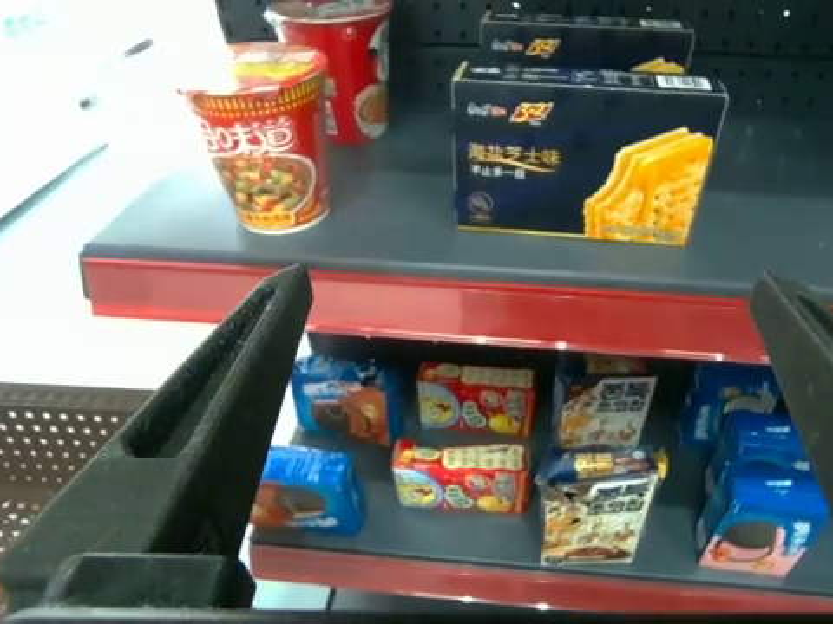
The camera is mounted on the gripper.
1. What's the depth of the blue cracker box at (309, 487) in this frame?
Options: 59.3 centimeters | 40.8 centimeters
59.3 centimeters
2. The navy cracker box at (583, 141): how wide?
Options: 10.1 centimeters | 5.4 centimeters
10.1 centimeters
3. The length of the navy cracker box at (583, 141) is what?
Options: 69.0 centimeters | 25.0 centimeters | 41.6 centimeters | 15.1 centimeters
15.1 centimeters
